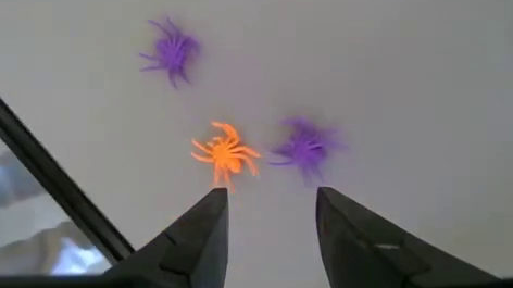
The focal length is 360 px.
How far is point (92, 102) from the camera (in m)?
0.19
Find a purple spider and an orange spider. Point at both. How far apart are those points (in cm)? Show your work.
Purple spider: at (305, 146), depth ≈ 16.4 cm
Orange spider: at (225, 153), depth ≈ 17.7 cm
Difference across the image ≈ 3.8 cm
Depth difference = 17.7 - 16.4 = 1.3 cm
Distance = sqrt(difference across the image^2 + depth difference^2) = sqrt(3.8^2 + 1.3^2) = 4.0 cm
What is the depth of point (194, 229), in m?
0.07
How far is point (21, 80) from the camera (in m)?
0.21
